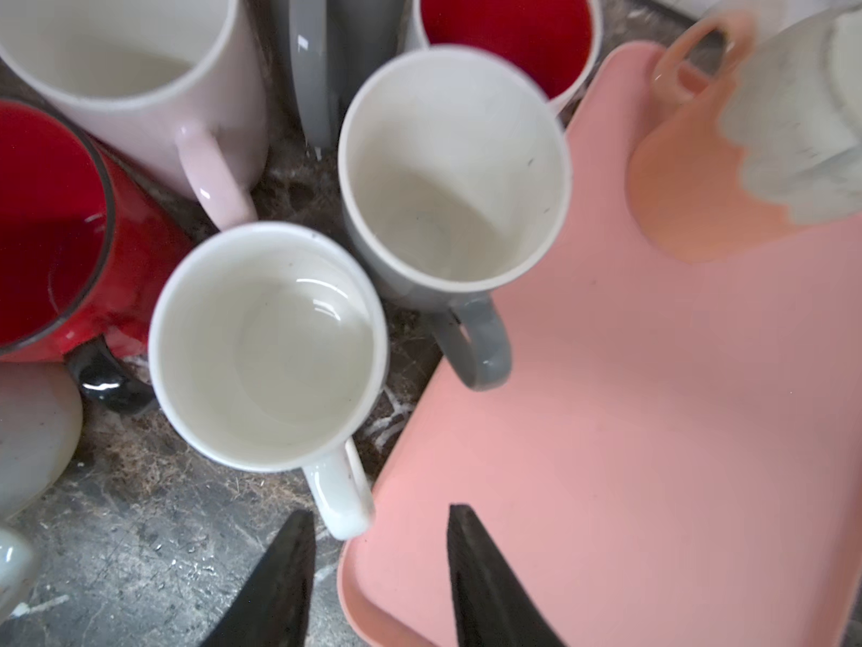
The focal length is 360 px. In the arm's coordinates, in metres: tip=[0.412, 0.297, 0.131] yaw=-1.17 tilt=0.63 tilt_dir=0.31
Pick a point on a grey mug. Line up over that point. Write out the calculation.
Grey mug: at (333, 36)
Going straight down, the gripper lands at: (369, 476)
Error right in the picture ≈ -0.015 m
Error up in the picture ≈ 0.159 m
Picture right, in the arm's axes = (cos(yaw), sin(yaw)) = (cos(-1.17), sin(-1.17)) = (0.390, -0.921)
Picture up, in the arm's axes = (-sin(yaw), cos(yaw)) = (0.921, 0.390)
Move = error right * picture right + error up * picture up = -0.015 * (0.390, -0.921) + 0.159 * (0.921, 0.390) = (0.141, 0.076) m
Goal = tip + move = (0.412, 0.297) + (0.141, 0.076) = (0.553, 0.373) m
Length of the move = sqrt(0.141^2 + 0.076^2) = 0.160 m
Already lined up (within 0.02 m)? 0.160 >= 0.02, so no
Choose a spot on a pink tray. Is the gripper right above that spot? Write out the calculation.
Pink tray: at (674, 463)
Going straight down, the gripper lands at: (369, 476)
Error right in the picture ≈ 0.188 m
Error up in the picture ≈ -0.013 m, ignoring height (the point only appears above the landing spot because of the viewpoint)
Picture right, in the arm's axes = (cos(yaw), sin(yaw)) = (cos(-1.17), sin(-1.17)) = (0.390, -0.921)
Picture up, in the arm's axes = (-sin(yaw), cos(yaw)) = (0.921, 0.390)
Move = error right * picture right + error up * picture up = 0.188 * (0.390, -0.921) + (-0.013) * (0.921, 0.390) = (0.061, -0.178) m
Goal = tip + move = (0.412, 0.297) + (0.061, -0.178) = (0.473, 0.119) m
Length of the move = sqrt(0.061^2 + (-0.178)^2) = 0.188 m
Lined up (within 0.02 m)? 0.188 >= 0.02, so no
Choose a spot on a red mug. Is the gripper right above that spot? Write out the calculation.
Red mug: at (24, 254)
Going straight down, the gripper lands at: (369, 476)
Error right in the picture ≈ -0.169 m
Error up in the picture ≈ 0.094 m
Picture right, in the arm's axes = (cos(yaw), sin(yaw)) = (cos(-1.17), sin(-1.17)) = (0.390, -0.921)
Picture up, in the arm's axes = (-sin(yaw), cos(yaw)) = (0.921, 0.390)
Move = error right * picture right + error up * picture up = -0.169 * (0.390, -0.921) + 0.094 * (0.921, 0.390) = (0.021, 0.192) m
Goal = tip + move = (0.412, 0.297) + (0.021, 0.192) = (0.433, 0.489) m
Length of the move = sqrt(0.021^2 + 0.192^2) = 0.193 m
Lined up (within 0.02 m)? 0.193 >= 0.02, so no
